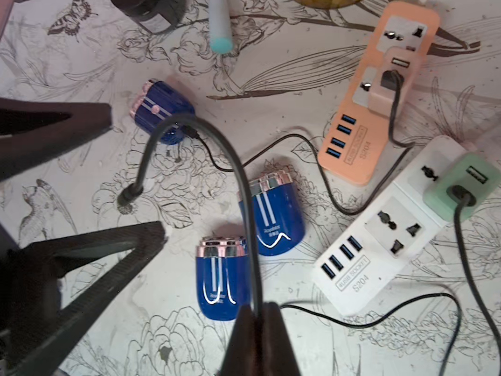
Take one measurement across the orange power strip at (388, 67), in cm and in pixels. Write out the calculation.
Actual span ≈ 15.9 cm
Edges: (339, 176), (417, 5)
Span in pixels = √((417 - 339)² + (176 - 5)²) = 188 px
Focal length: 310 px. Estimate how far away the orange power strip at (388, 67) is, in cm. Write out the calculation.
Depth = focal length × actual span / span in pixels = 310 × 15.9 / 188 = 26.2 cm
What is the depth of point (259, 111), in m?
0.345
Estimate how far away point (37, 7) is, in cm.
49.4
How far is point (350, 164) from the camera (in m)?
0.275
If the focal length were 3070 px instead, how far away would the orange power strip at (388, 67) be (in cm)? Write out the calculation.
Depth = focal length × actual span / span in pixels = 3070 × 15.9 / 188 = 259.6 cm
